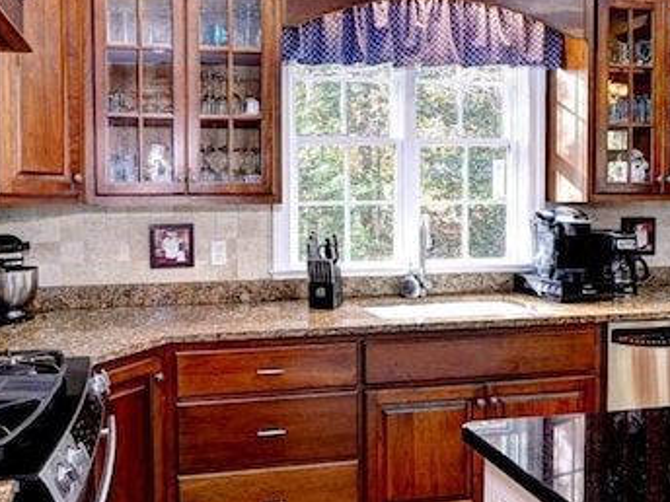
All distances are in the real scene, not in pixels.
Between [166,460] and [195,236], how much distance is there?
1011mm

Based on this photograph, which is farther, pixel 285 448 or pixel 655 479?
pixel 285 448

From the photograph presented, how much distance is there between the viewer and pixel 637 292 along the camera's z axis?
3430mm

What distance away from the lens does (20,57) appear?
7.13 feet

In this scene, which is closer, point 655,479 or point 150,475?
point 655,479

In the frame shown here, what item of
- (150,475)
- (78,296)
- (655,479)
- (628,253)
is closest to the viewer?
(655,479)

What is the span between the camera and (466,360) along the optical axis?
2.73 metres

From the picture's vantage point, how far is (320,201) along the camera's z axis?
3.22 metres

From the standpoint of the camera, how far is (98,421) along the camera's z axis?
164 centimetres

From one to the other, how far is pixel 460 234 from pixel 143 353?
70.0 inches

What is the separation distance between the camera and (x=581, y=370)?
9.50ft

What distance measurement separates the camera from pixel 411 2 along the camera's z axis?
2945mm

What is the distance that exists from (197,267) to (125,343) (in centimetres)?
86

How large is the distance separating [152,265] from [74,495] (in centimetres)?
172

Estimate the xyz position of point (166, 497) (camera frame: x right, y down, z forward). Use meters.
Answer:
(-0.61, 0.88, 2.40)

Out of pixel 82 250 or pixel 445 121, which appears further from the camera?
pixel 445 121

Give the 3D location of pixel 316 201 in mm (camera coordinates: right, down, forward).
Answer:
(-96, -235, 3217)

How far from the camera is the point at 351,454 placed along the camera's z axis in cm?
263

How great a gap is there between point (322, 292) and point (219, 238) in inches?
21.3

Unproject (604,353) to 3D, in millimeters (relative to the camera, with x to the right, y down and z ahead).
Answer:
(1076, 411, 2917)

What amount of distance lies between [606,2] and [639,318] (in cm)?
141

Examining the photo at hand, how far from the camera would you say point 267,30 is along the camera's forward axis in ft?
8.87

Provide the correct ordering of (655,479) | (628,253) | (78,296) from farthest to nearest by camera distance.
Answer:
(628,253), (78,296), (655,479)
